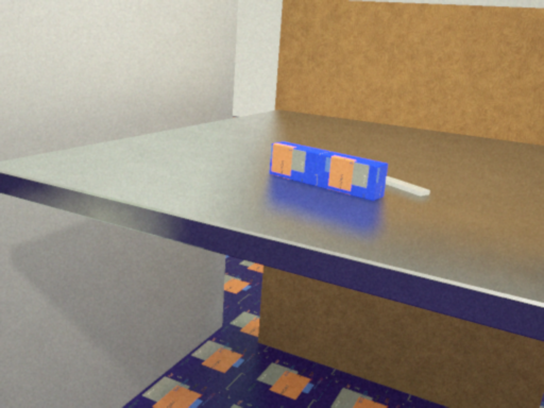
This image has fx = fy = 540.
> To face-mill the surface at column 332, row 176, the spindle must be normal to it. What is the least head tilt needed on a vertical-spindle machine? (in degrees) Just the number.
90
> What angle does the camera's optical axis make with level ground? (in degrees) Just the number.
17
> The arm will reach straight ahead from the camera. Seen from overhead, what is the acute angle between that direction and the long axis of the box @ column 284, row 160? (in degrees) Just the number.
53
